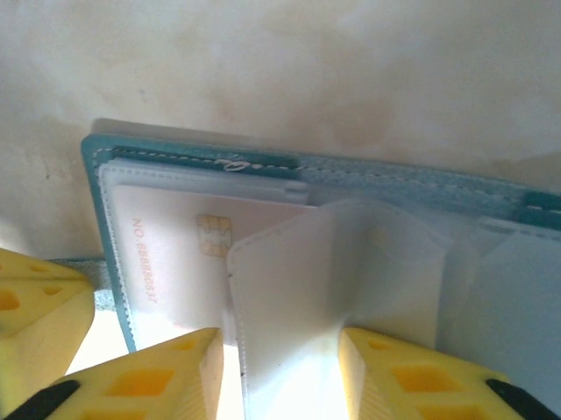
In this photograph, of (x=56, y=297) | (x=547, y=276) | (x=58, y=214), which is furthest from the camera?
(x=58, y=214)

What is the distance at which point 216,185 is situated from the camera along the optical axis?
0.272ft

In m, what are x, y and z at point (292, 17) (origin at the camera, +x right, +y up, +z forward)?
(0.002, 0.038, 0.065)

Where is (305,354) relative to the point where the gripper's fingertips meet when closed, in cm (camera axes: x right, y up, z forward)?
(0.6, -0.4, 0.3)

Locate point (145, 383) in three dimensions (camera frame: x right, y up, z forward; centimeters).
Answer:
(-2.8, -3.5, 7.1)

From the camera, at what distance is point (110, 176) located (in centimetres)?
9.4

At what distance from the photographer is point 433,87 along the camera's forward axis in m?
0.063

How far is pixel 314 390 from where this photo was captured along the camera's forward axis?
0.102 meters

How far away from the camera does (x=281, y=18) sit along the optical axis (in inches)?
2.61

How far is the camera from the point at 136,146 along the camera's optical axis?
89 mm

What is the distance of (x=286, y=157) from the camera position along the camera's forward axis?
7.7cm

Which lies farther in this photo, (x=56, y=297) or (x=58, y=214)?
(x=58, y=214)

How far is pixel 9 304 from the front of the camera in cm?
8.5

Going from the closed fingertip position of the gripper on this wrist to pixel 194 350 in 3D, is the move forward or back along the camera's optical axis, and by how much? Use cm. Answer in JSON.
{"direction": "back", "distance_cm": 1.7}

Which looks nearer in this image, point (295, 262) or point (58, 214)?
point (295, 262)

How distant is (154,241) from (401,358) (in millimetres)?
69

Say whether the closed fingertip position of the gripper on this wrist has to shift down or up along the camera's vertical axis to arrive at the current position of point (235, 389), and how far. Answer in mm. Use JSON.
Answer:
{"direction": "down", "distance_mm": 23}

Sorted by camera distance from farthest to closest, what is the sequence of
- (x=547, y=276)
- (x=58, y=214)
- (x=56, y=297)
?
(x=58, y=214) > (x=56, y=297) > (x=547, y=276)

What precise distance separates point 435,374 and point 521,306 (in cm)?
2.5

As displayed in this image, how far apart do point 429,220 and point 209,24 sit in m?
0.061

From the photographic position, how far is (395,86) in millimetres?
65

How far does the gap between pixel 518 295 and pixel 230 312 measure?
7.1cm

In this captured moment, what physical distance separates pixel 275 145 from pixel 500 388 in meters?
0.063

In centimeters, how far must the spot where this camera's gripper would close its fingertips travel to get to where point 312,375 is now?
1.6

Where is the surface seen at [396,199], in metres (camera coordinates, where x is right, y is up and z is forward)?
(0.024, 0.003, 0.073)

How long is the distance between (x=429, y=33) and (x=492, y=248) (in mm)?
44
